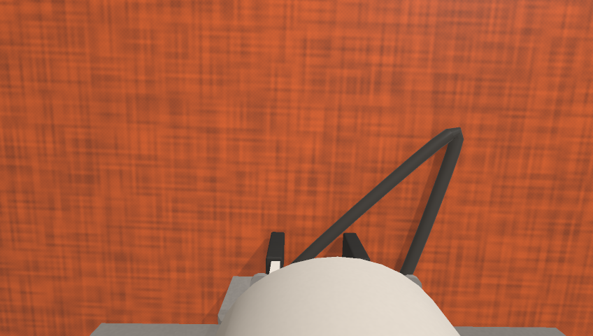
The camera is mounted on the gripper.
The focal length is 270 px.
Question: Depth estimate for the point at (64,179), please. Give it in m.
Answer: I'd estimate 0.128 meters.

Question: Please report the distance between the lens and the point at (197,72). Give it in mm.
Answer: The depth is 121 millimeters.

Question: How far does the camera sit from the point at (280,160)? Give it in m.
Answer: That's 0.126 meters.

